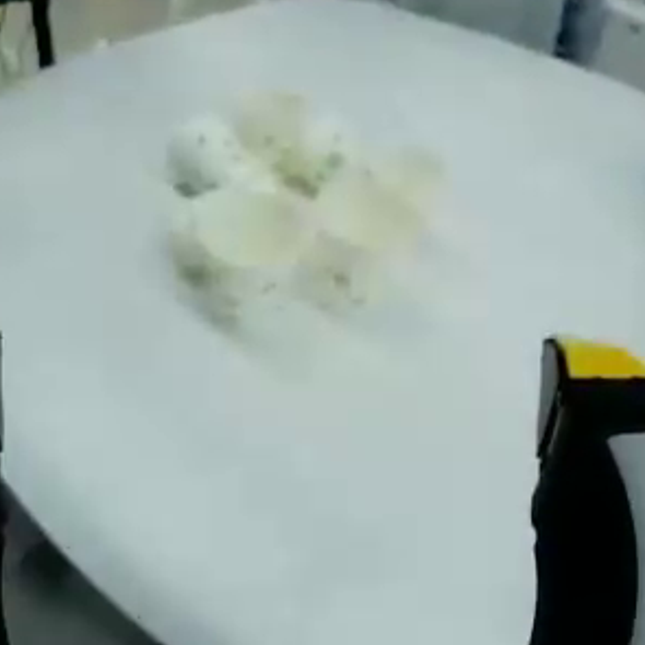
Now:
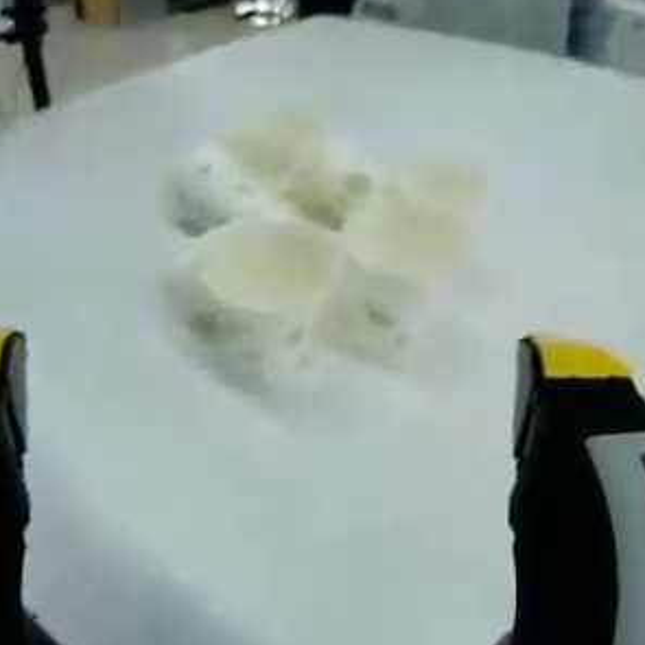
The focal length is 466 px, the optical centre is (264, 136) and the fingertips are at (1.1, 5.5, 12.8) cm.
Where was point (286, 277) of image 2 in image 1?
[266, 240]
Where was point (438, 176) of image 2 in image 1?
[411, 160]
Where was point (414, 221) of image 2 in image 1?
[383, 200]
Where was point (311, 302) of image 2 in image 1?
[285, 262]
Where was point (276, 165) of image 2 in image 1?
[266, 139]
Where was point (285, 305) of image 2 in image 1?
[263, 262]
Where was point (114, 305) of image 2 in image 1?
[112, 254]
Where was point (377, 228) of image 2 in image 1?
[348, 202]
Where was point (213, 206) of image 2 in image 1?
[206, 173]
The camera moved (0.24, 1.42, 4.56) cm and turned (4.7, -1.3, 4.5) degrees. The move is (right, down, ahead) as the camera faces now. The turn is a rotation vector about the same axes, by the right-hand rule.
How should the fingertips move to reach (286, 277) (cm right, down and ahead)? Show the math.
Same point in image 1: (266, 240)
Lens distortion: small
Without the rotation = (266, 240) rotated by (-4.7, 1.3, -4.5) degrees = (287, 280)
Disparity in y = 280 − 277 = 3 px, too small to triangulate
Depth ≈ 22.8 cm
Right of the camera ≈ 1.1 cm
Down from the camera ≈ 7.1 cm
From the fingertips = (right, down, depth) − fingertips = (1.1, 7.1, 22.8) − (1.1, 5.5, 12.8) = (0.0, 1.6, 10.0) cm
If I closed now, would that point be between the fingertips? no
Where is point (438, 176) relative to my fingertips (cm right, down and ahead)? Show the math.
Same point in image 1: (411, 160)
Lens distortion: too large to triangulate
Depth ≈ 31.9 cm
Right of the camera ≈ 12.5 cm
Down from the camera ≈ 2.8 cm
From the fingertips = (right, down, depth) − fingertips = (12.5, 2.8, 31.9) − (1.1, 5.5, 12.8) = (11.4, -2.7, 19.1) cm
If I closed now, would that point be between the fingertips? no
